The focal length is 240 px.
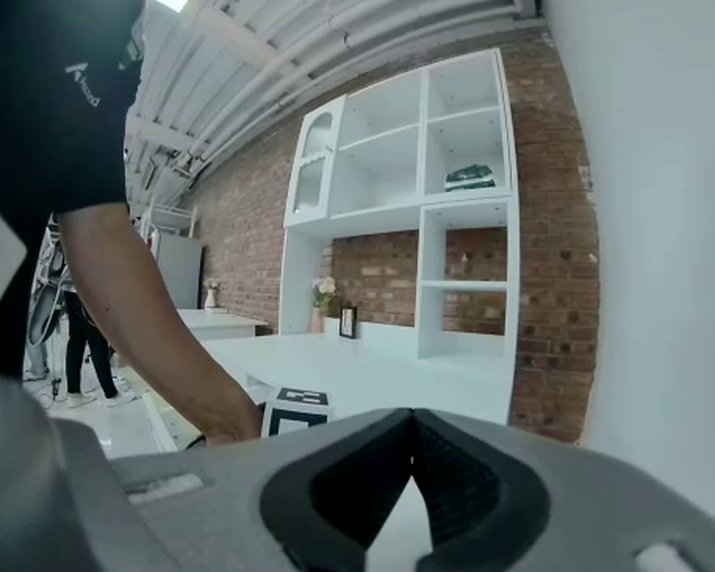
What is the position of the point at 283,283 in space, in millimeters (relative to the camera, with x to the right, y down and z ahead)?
(-371, -12, 1208)

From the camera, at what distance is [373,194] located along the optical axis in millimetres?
1203

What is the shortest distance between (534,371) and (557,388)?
123mm

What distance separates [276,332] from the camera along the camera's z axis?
177.1 cm

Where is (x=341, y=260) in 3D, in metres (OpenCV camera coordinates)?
(-0.093, -0.150, 1.398)

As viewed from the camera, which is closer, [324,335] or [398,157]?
[398,157]

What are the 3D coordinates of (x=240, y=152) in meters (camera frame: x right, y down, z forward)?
(-1.497, -1.605, 2.658)

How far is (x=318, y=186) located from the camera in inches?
43.12

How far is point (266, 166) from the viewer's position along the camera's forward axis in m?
2.146

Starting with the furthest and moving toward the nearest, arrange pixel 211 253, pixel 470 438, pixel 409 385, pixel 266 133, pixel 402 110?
pixel 211 253 → pixel 266 133 → pixel 402 110 → pixel 409 385 → pixel 470 438

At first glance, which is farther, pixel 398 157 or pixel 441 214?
pixel 398 157

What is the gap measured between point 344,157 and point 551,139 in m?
0.972

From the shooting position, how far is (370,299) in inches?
49.62

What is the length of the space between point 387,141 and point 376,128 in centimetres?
41.8

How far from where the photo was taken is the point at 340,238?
1.421m

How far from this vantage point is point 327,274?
4.758 ft

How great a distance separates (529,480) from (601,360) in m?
0.970

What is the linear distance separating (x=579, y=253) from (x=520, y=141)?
1.944 feet

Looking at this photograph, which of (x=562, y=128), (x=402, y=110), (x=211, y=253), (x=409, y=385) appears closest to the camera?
(x=409, y=385)

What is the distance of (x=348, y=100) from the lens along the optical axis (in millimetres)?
1051

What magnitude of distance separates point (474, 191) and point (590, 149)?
2.138 feet

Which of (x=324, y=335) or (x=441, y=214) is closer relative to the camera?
(x=441, y=214)

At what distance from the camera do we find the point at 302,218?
1.109 m
